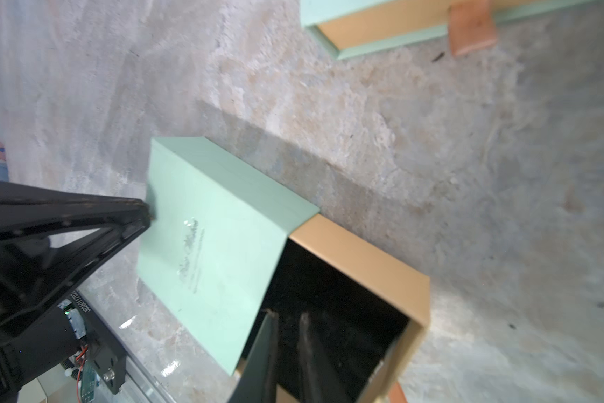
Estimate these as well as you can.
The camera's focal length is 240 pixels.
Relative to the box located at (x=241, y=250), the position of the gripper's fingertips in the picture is lower.
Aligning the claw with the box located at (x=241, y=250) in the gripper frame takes 23 mm left and 19 mm up.
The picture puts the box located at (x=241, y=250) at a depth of 106 mm.
